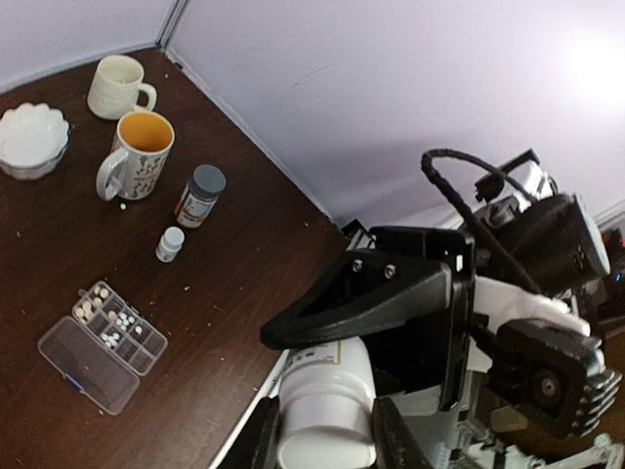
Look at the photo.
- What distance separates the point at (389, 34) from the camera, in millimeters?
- around 534 mm
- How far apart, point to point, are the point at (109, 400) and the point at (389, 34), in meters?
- around 0.747 m
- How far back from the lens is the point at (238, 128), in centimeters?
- around 70.7 cm
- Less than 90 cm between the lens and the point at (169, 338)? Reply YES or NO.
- YES
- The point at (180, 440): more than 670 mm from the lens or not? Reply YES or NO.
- NO
